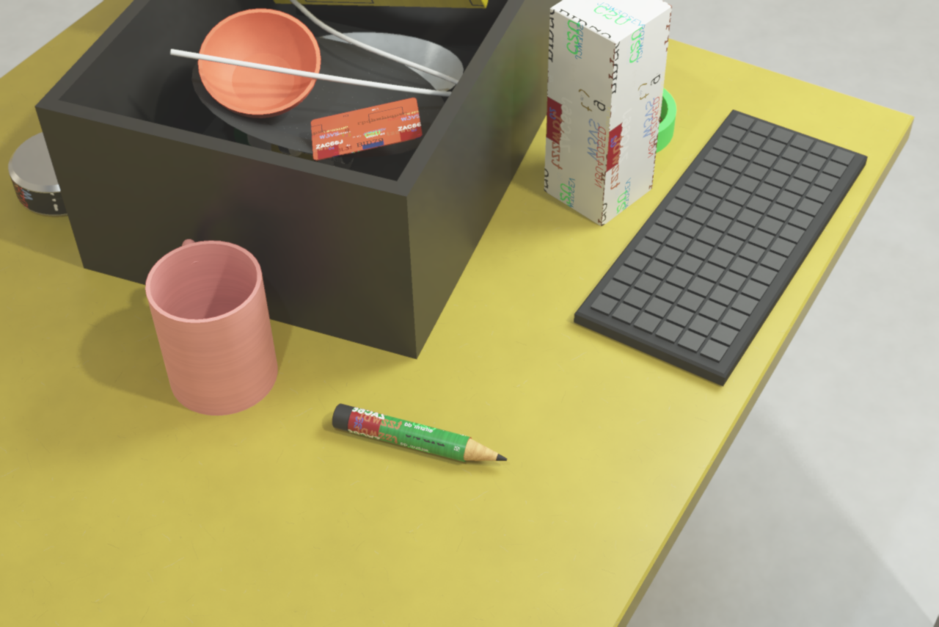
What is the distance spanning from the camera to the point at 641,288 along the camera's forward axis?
1.109 meters

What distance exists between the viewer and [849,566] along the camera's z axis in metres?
1.848

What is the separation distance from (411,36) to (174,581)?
0.636m

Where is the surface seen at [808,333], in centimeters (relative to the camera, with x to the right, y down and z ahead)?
(52.2, 3.1, 213.7)

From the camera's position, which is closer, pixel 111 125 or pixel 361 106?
pixel 111 125

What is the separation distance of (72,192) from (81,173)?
2.8 centimetres

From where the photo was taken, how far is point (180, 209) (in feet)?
3.469

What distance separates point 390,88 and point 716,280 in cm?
30.7

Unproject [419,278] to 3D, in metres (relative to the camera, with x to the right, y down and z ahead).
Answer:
(-0.037, -0.026, 1.036)

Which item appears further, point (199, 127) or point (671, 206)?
point (199, 127)

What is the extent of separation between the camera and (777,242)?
1142 mm

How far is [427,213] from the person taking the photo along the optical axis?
1013mm

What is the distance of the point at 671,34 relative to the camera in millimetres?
2678

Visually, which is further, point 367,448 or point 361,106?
point 361,106

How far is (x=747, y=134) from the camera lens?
1238mm

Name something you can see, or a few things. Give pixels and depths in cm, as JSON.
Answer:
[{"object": "keyboard", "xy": [722, 246], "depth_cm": 114.0}, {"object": "card", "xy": [365, 128], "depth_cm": 108.7}]

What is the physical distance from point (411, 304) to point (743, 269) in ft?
0.917

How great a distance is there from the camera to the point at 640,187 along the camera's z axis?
119.8 centimetres
